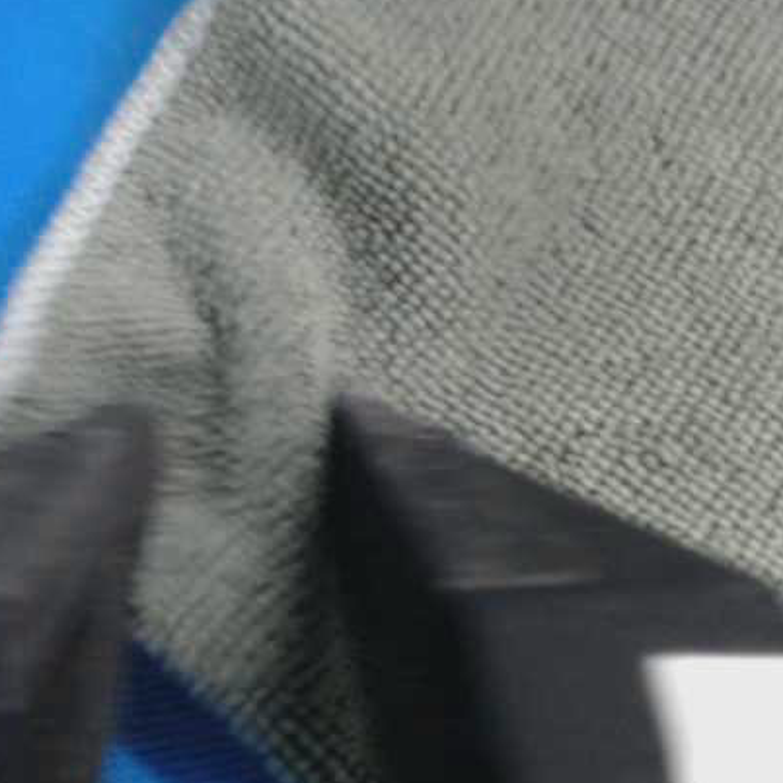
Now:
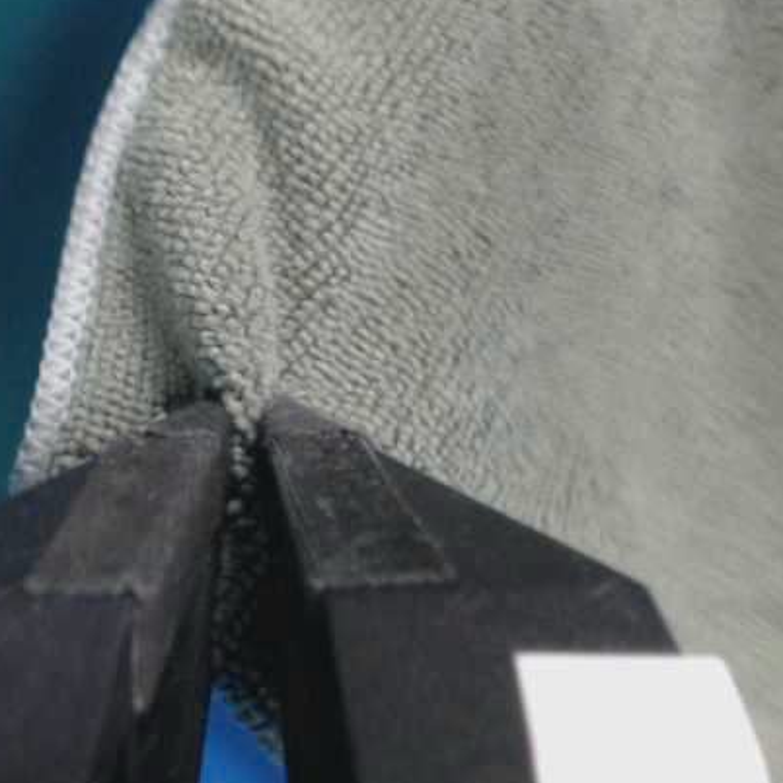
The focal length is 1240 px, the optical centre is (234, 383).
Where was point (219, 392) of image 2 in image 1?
moved
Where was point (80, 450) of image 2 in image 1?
moved
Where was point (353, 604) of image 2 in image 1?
on the gripper
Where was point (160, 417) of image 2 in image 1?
moved
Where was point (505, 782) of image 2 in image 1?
on the gripper
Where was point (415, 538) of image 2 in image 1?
on the gripper
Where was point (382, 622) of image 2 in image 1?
on the gripper
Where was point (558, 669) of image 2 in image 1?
on the gripper
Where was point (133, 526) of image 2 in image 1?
on the gripper
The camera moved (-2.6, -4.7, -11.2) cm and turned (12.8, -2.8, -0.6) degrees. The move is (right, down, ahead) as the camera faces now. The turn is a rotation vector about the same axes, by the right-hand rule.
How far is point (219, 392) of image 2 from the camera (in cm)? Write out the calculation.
In image 1: it moved, so can't triangulate
Estimated depth ~ 15.1 cm
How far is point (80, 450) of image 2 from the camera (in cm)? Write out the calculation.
In image 1: it moved, so can't triangulate
Estimated depth ~ 14.6 cm
